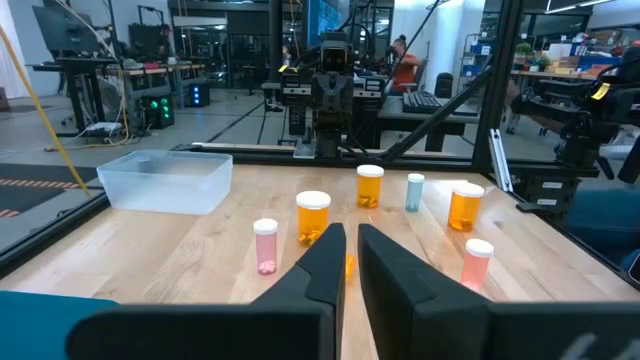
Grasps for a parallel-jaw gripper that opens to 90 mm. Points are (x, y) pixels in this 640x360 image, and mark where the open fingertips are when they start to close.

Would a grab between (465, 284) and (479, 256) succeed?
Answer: Yes

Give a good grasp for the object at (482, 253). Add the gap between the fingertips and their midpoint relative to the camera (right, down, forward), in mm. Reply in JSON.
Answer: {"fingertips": [[451, 263], [497, 277]], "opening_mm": 46, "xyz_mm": [162, 94, 345]}

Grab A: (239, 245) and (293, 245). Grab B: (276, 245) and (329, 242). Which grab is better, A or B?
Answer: A

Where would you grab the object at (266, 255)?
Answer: [[245, 248], [286, 246]]

